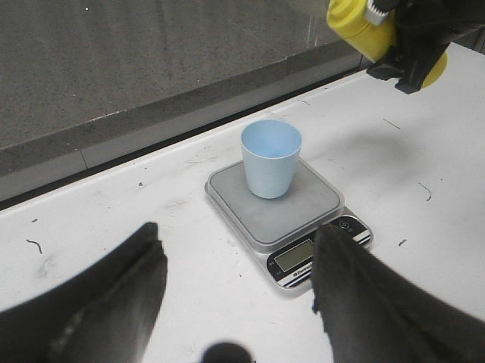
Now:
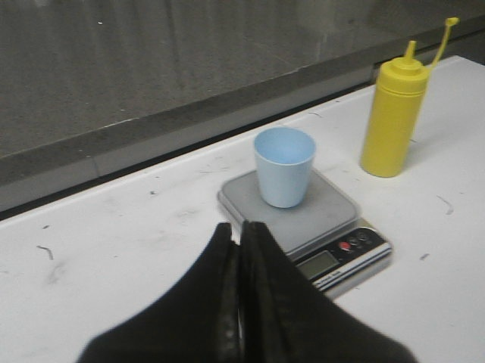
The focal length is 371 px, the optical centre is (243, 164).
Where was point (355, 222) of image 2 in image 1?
[338, 211]
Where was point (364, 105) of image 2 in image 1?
[351, 92]
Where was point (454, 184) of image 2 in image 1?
[437, 172]
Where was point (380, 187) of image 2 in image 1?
[365, 176]
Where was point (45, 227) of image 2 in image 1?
[34, 220]
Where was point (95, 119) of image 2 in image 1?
[82, 112]
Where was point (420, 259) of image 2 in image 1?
[398, 244]
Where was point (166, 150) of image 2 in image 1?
[155, 141]
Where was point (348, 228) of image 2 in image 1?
[331, 216]
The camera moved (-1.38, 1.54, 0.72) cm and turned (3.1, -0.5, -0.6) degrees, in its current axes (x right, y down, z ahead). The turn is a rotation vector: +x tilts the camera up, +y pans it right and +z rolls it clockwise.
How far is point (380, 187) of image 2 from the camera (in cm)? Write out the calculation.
Match in image 1: (365, 176)
Lens distortion: small
Corrected for the turn = (365, 176) rotated by (-3.1, 0.5, 0.6) degrees = (369, 198)
Parallax in x = 369 - 380 = -11 px
Pixels from centre = 369 - 243 = 126 px
Depth = (focal length * move right - pixels from centre * move ahead) / parallax = (371 * (-1.38) - 126 * 0.72) / (-11) = (-511.98 - 90.72) / (-11) = -602.7 / (-11) = 54.8 cm
